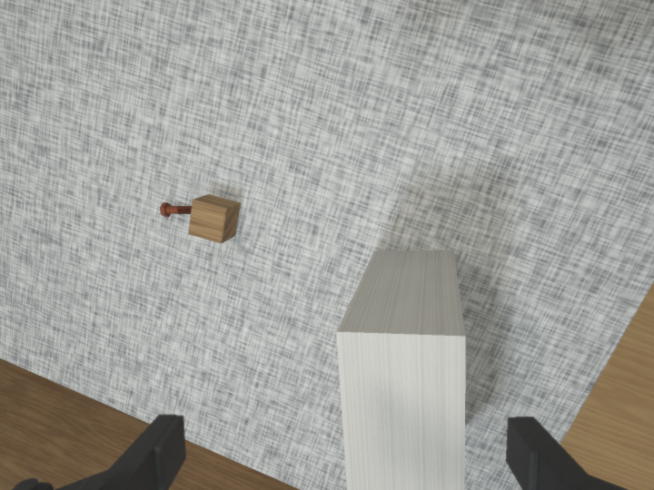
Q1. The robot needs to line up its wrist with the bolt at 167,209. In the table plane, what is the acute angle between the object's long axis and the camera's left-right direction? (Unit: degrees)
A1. 2°

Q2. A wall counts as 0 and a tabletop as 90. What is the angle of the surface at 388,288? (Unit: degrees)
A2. 0°

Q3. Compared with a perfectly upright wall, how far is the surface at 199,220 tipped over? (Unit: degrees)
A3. 90°

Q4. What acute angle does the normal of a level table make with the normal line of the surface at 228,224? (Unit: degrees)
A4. 89°

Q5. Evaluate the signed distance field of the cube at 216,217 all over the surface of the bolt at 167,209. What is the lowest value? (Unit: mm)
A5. 8 millimetres

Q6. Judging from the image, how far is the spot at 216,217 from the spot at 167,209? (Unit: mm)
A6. 65 millimetres

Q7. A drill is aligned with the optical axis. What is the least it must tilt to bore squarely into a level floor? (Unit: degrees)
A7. 20°

